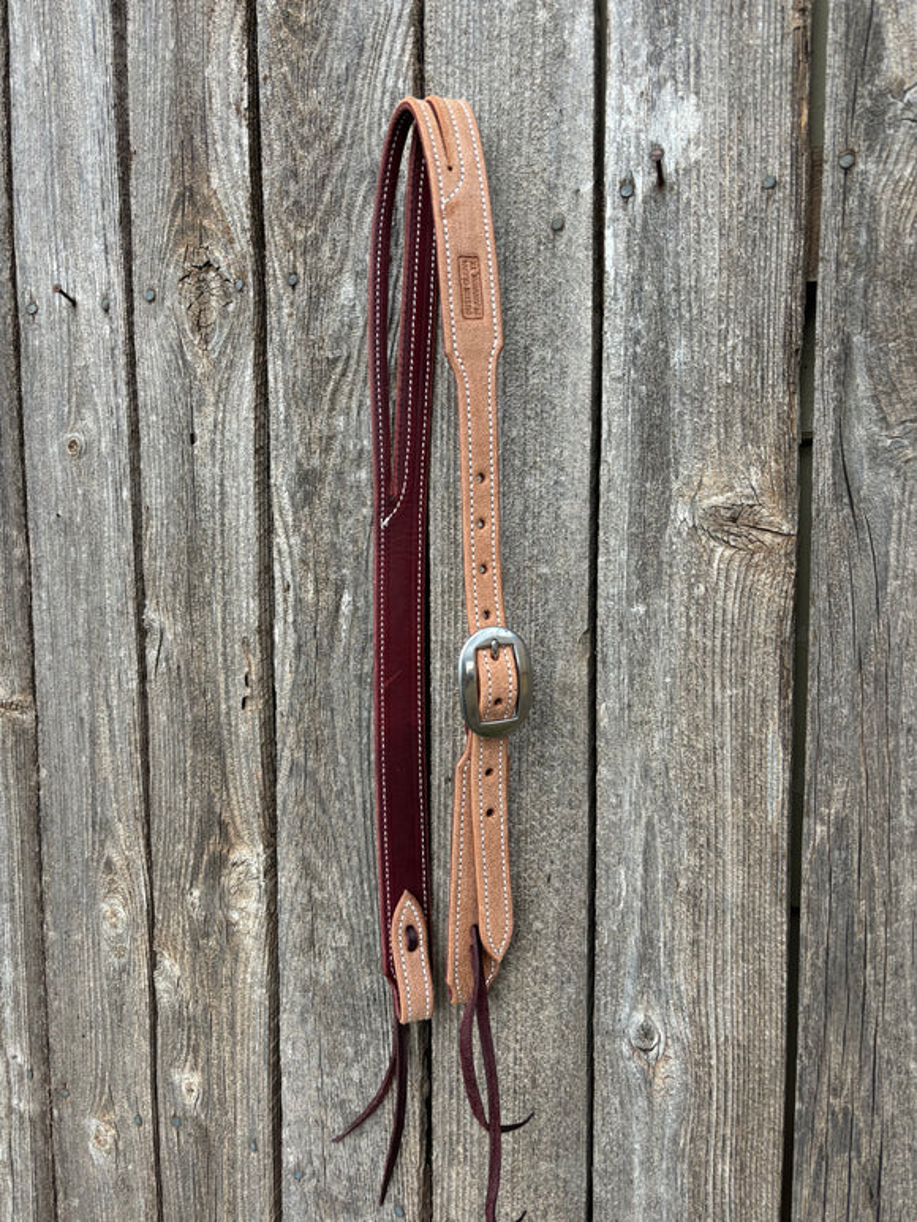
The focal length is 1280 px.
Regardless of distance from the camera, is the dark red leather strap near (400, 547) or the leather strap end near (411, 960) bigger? the dark red leather strap
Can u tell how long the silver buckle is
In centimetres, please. 5.3 cm
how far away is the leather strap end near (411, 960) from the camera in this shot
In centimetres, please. 66.8 cm
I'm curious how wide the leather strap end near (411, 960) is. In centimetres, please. 1.8 cm
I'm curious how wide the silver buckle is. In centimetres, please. 3.5 cm
